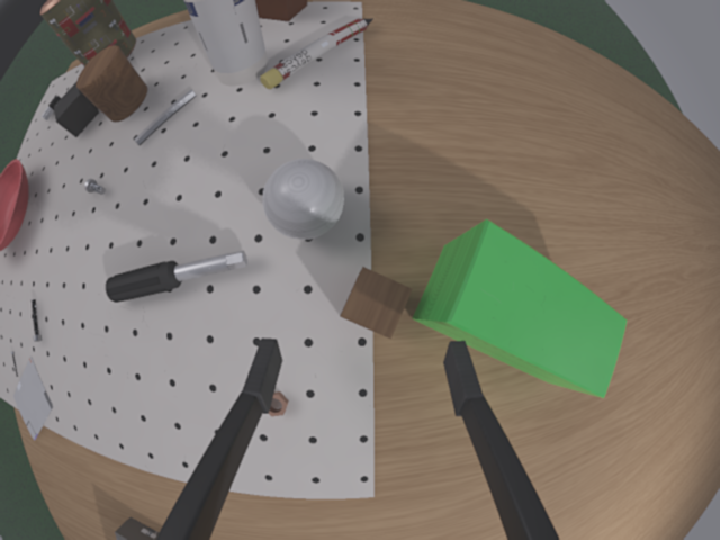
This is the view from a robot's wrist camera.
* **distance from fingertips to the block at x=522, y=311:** 7.2cm
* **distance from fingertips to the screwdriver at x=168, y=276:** 11.7cm
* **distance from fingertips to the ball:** 7.3cm
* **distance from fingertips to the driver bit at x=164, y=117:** 22.1cm
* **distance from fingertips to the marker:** 21.3cm
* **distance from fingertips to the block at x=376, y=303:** 2.8cm
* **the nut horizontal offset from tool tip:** 4.3cm left
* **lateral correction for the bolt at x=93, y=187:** 21.0cm left
